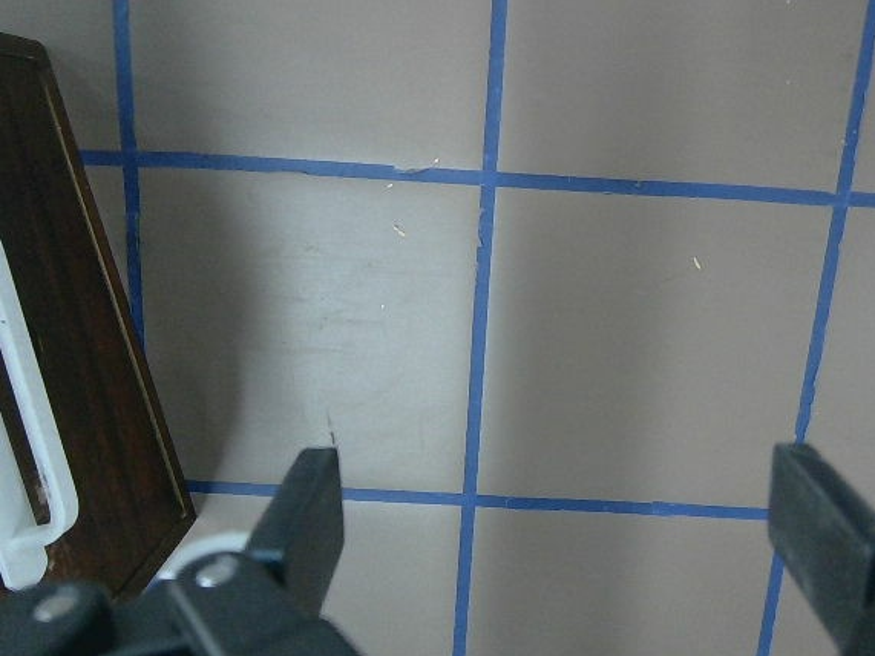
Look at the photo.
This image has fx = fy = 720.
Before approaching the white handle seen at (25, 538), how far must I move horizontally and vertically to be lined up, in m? 0.245 m left / 0.117 m down
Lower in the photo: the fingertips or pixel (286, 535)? Pixel (286, 535)
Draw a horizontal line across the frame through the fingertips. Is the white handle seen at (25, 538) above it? No
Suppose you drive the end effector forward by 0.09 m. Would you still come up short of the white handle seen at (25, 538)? Yes
